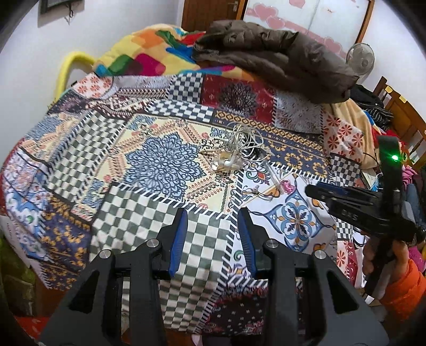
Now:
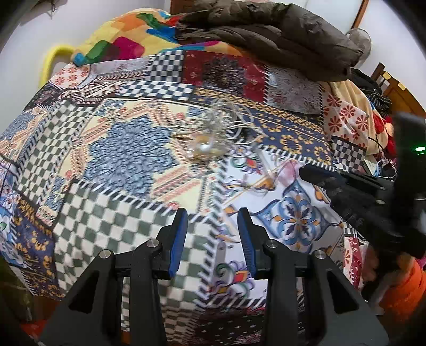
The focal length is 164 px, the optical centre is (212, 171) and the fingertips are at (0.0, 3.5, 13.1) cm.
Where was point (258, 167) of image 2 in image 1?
[267, 179]
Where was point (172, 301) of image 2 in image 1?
[199, 281]
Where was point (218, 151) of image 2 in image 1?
[236, 166]
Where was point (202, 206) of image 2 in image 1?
[225, 207]
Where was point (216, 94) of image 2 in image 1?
[233, 117]
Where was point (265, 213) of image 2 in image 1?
[271, 214]
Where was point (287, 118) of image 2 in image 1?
[291, 138]
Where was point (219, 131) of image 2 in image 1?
[237, 150]
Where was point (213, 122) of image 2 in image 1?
[232, 142]
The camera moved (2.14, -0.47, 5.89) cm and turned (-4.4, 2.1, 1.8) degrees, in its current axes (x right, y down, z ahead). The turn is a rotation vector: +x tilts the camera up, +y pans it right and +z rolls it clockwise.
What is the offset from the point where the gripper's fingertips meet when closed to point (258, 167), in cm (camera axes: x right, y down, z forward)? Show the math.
Match in image 1: (267, 179)
Lens distortion: small
With the camera's turn undone = (267, 179) rotated by (4.4, -2.1, -1.8) degrees = (260, 165)
Shift in x = 260 - 258 = 2 px, too small to triangulate
Depth by eye ~ 20.9 cm
Right of the camera = (x - centre x) * depth / focal length = (258 - 212) * 20.9 / 164 = 5.9 cm
Down from the camera = (y - centre y) * depth / focal length = (167 - 171) * 20.9 / 164 = -0.5 cm
Offset = (right, down, depth) - fingertips = (5.9, -0.5, 20.9) - (0.0, 3.5, 13.1) = (5.9, -4.0, 7.8) cm
Is that point where the fingertips would close? no
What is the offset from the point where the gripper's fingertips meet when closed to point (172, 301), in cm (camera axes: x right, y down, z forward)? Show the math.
Match in image 1: (199, 281)
Lens distortion: too large to triangulate
Depth by eye ~ 11.9 cm
Right of the camera ~ -3.9 cm
Down from the camera ~ 12.7 cm
Offset = (right, down, depth) - fingertips = (-3.9, 12.7, 11.9) - (0.0, 3.5, 13.1) = (-3.9, 9.2, -1.2) cm
Is that point where the fingertips would close? no
